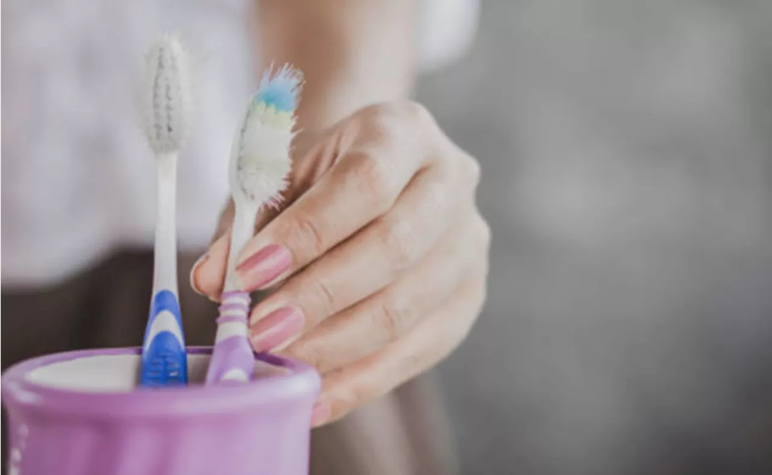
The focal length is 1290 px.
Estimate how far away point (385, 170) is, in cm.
43.8
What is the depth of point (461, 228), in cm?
49.6
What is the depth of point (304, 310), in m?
0.407
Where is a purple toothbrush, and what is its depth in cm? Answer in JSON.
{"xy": [248, 199], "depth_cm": 38.2}
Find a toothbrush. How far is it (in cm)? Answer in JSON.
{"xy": [164, 257], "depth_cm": 37.3}
